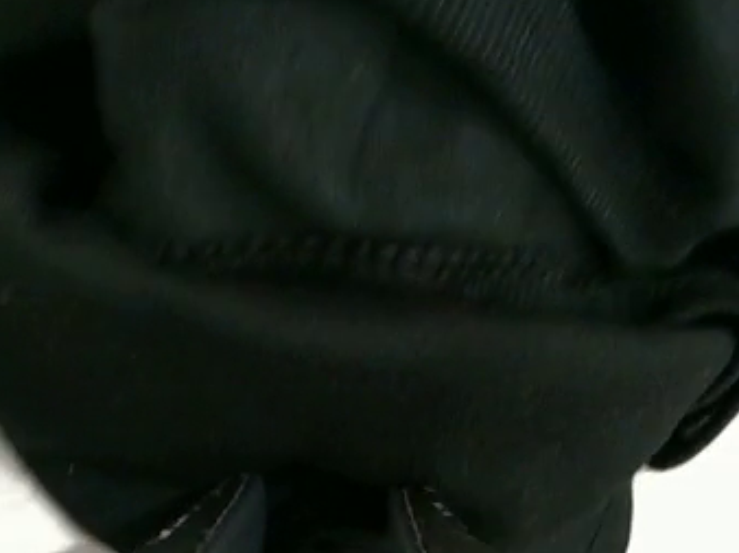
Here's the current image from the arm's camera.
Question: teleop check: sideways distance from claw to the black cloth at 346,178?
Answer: 0.5 cm right

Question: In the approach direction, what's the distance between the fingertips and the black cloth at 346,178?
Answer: 0.8 cm

